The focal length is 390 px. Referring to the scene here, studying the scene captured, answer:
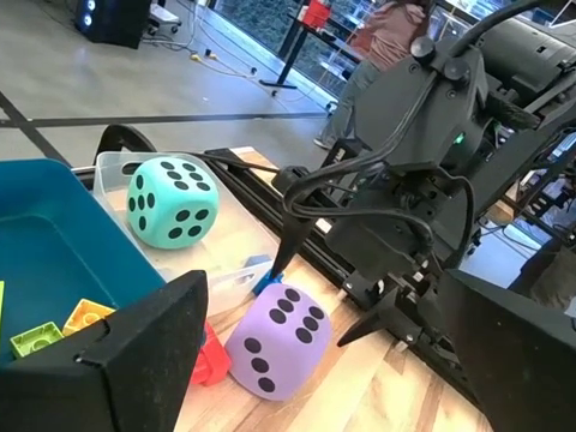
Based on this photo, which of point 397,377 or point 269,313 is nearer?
point 269,313

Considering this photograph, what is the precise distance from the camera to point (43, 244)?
1.283 ft

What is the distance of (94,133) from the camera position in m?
2.148

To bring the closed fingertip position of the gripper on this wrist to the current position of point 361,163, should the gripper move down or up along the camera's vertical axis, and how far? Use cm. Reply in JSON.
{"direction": "up", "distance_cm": 4.8}

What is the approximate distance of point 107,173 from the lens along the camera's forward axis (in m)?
0.435

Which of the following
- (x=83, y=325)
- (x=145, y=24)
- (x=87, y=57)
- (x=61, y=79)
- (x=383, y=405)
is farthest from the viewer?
(x=145, y=24)

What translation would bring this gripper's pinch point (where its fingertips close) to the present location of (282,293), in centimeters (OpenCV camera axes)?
(-1.7, 5.6, 27.3)

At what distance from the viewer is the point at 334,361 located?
45.5 cm

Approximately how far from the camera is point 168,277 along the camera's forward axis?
43.8 centimetres

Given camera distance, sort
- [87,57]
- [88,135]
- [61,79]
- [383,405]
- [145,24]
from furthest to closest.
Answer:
[145,24] > [87,57] > [61,79] > [88,135] > [383,405]

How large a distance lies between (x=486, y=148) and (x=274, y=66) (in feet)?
16.359

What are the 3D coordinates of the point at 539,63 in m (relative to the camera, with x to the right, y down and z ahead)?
(0.162, -0.099, 0.246)

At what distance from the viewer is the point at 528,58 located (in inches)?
9.78

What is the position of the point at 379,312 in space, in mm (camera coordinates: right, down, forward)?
(75, 79, 317)

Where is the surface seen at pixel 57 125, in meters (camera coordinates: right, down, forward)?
(-1.213, -0.475, 2.047)

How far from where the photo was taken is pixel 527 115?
0.762 ft

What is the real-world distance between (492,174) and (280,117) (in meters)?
3.485

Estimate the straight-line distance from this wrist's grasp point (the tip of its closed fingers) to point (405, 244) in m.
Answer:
0.151

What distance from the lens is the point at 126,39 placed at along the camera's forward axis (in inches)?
131.35

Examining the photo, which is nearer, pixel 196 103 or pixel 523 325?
pixel 523 325

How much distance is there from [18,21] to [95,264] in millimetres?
3318

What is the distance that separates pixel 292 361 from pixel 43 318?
0.712 feet

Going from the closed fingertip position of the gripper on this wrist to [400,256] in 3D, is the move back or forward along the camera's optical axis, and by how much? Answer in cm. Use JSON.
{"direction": "forward", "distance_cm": 13.0}

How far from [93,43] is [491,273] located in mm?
3660

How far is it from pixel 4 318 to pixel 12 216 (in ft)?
0.407

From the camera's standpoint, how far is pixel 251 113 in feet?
11.564

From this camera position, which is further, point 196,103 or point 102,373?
point 196,103
